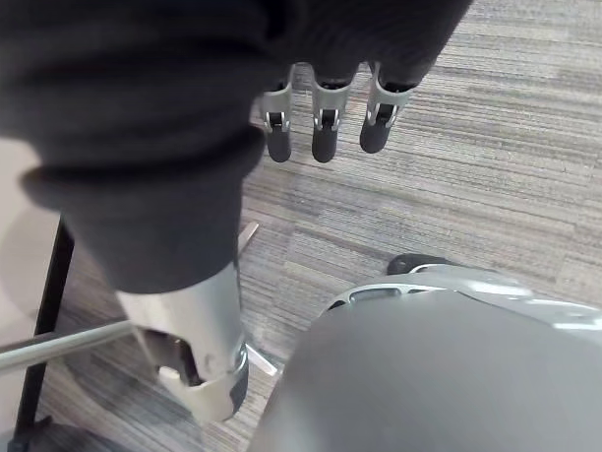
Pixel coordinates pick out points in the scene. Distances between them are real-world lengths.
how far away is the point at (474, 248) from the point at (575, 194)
6.4in

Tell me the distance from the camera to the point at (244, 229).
25.8in

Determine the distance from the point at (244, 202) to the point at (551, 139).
22.2in

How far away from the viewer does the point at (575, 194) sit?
18.6in

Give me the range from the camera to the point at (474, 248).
20.0in

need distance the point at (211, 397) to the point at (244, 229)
23.3in

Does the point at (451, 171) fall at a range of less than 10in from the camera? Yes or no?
no

